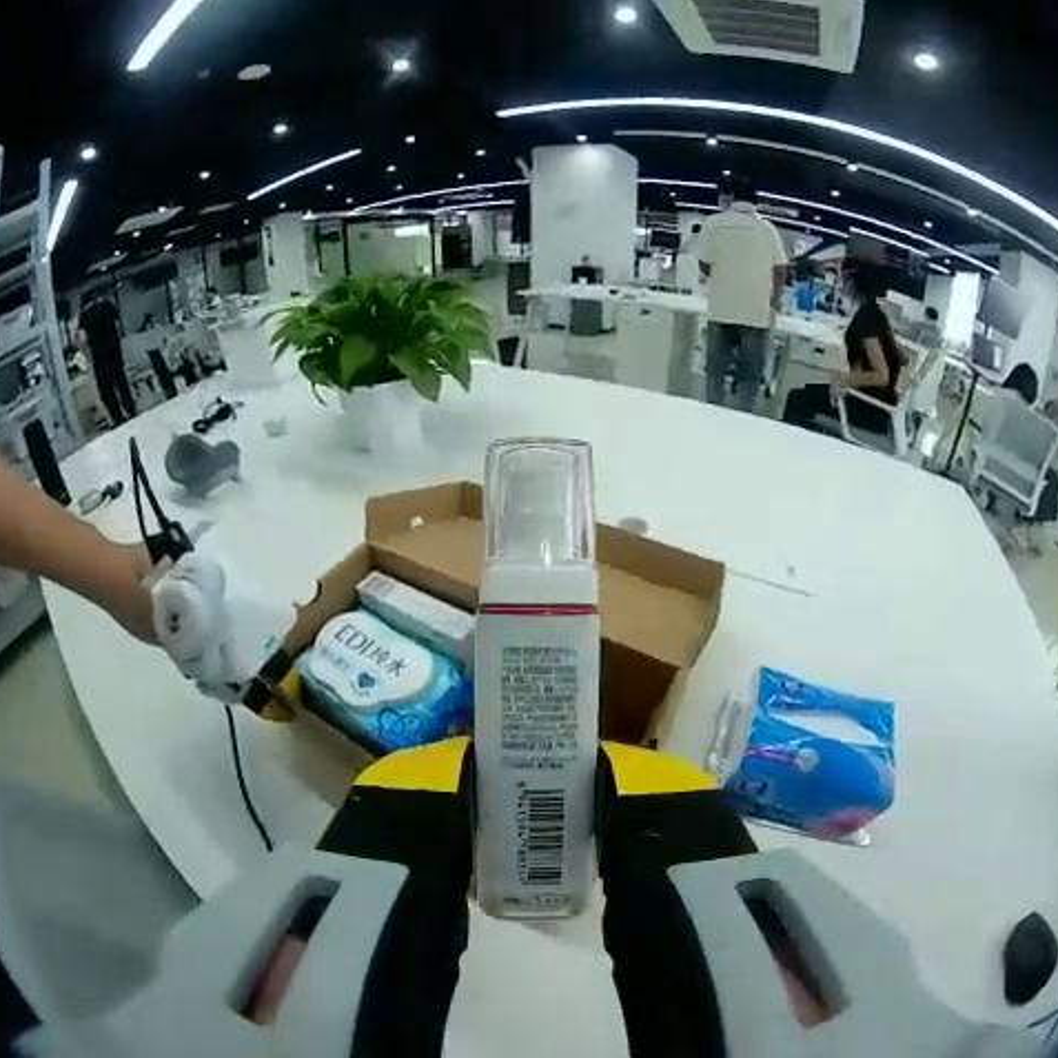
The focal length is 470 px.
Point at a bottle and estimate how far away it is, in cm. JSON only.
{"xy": [537, 619], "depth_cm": 9.9}
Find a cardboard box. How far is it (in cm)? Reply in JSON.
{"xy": [659, 593], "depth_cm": 41.2}
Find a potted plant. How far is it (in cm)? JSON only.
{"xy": [380, 338], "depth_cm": 63.4}
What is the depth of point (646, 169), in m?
4.325
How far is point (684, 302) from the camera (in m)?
2.880
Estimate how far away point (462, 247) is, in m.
5.110
